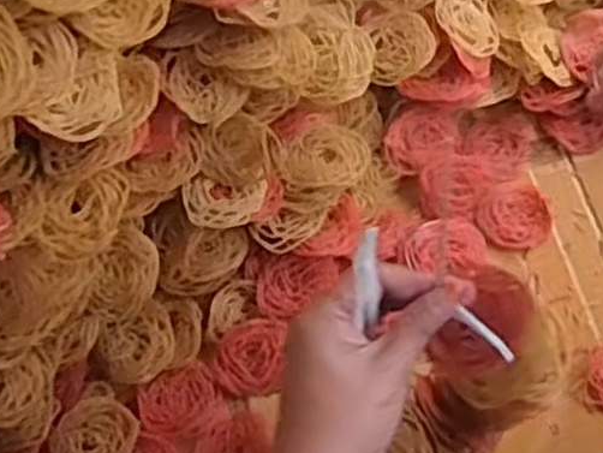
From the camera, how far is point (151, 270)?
62.5cm

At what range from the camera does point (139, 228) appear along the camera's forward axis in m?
0.64

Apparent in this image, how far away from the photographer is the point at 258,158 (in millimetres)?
639

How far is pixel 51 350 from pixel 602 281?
1.320 feet

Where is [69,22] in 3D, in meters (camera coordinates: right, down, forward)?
(-0.132, -0.116, 0.518)

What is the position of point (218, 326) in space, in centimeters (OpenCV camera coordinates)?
(-6.1, 7.4, 65.5)

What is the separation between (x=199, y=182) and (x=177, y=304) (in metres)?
0.09

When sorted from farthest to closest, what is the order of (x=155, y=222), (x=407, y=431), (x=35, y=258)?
(x=155, y=222) → (x=35, y=258) → (x=407, y=431)

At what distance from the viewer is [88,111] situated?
1.706ft

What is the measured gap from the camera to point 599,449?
0.60 meters

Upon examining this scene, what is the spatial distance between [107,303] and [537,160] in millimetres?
348

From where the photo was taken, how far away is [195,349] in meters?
0.65

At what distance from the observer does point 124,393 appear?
0.64 meters

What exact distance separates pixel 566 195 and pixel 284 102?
0.770 ft

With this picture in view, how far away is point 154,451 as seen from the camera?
24.30 inches

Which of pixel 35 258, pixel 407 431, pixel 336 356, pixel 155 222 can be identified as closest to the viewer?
pixel 336 356

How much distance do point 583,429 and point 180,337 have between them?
296mm

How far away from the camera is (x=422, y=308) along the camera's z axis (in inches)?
16.70

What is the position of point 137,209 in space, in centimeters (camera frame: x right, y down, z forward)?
(-11.1, -1.1, 61.1)

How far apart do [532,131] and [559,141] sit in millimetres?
23

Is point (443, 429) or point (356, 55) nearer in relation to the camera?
point (443, 429)

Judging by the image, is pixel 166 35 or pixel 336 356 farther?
pixel 166 35
